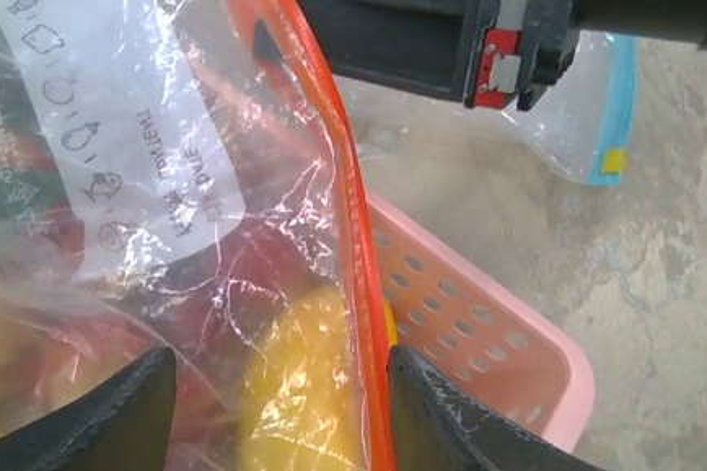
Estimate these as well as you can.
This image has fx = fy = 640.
Which way is the basket at (510, 360), left or right of the gripper jaws? Format: JSON Answer: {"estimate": "right"}
How much approach distance remains between the fingertips and the basket at (510, 360)? (Unit: inches) Format: JSON Answer: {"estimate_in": 1.8}
